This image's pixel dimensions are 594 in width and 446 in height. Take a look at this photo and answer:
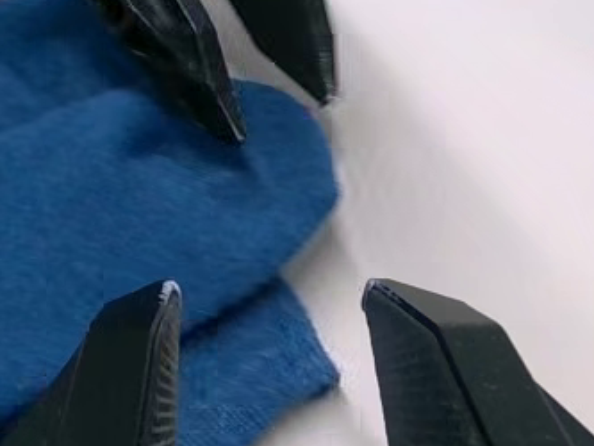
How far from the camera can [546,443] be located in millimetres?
66

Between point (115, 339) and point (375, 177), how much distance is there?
0.136 metres

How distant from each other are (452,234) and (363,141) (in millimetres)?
39

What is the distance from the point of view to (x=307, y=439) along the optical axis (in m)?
0.149

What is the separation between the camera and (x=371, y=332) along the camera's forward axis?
103mm

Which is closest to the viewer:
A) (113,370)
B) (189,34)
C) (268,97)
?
(113,370)

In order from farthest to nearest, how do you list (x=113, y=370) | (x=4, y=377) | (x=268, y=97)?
(x=268, y=97) → (x=4, y=377) → (x=113, y=370)

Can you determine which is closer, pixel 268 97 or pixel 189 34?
pixel 189 34

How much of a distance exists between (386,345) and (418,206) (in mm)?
108

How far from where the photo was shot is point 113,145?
0.564 feet

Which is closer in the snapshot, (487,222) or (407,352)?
(407,352)

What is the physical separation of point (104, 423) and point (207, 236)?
0.321 feet

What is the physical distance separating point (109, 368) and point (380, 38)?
200 mm

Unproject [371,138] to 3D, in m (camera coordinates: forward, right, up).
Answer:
(0.214, 0.022, 0.025)

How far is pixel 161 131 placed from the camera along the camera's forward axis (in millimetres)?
182

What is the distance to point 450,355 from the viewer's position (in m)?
0.075

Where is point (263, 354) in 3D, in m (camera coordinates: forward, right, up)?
(0.151, -0.008, -0.029)

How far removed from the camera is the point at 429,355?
0.256 feet

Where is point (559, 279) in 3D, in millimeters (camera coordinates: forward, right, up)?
(192, 68, -15)

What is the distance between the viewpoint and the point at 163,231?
0.524ft

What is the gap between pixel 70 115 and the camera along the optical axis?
17.8cm
